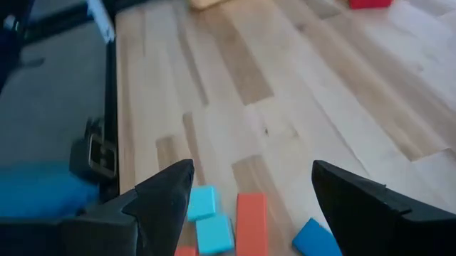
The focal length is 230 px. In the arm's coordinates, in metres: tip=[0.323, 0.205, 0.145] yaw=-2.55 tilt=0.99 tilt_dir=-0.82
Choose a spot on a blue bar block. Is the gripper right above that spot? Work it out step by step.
Blue bar block: at (314, 241)
Going straight down, the gripper lands at: (277, 231)
Error right in the picture ≈ 0.033 m
Error up in the picture ≈ -0.012 m
Picture right, in the arm's axes = (cos(yaw), sin(yaw)) = (cos(-2.55), sin(-2.55)) = (-0.830, -0.558)
Picture up, in the arm's axes = (-sin(yaw), cos(yaw)) = (0.558, -0.830)
Move = error right × picture right + error up × picture up = 0.033 × (-0.830, -0.558) + (-0.012) × (0.558, -0.830) = (-0.034, -0.008) m
New position = tip + move = (0.323, 0.205) + (-0.034, -0.008) = (0.289, 0.197) m
Distance to move = √((-0.034)² + (-0.008)²) = 0.035 m
Lined up (within 0.02 m)? 0.035 ≥ 0.02, so no
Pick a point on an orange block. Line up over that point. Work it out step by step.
Orange block: at (251, 215)
Going straight down, the gripper lands at: (277, 231)
Error right in the picture ≈ -0.022 m
Error up in the picture ≈ 0.012 m
Picture right, in the arm's axes = (cos(yaw), sin(yaw)) = (cos(-2.55), sin(-2.55)) = (-0.830, -0.558)
Picture up, in the arm's axes = (-sin(yaw), cos(yaw)) = (0.558, -0.830)
Move = error right × picture right + error up × picture up = -0.022 × (-0.830, -0.558) + 0.012 × (0.558, -0.830) = (0.025, 0.002) m
New position = tip + move = (0.323, 0.205) + (0.025, 0.002) = (0.348, 0.207) m
Distance to move = √(0.025² + 0.002²) = 0.025 m
Lined up already (within 0.02 m)? 0.025 ≥ 0.02, so no
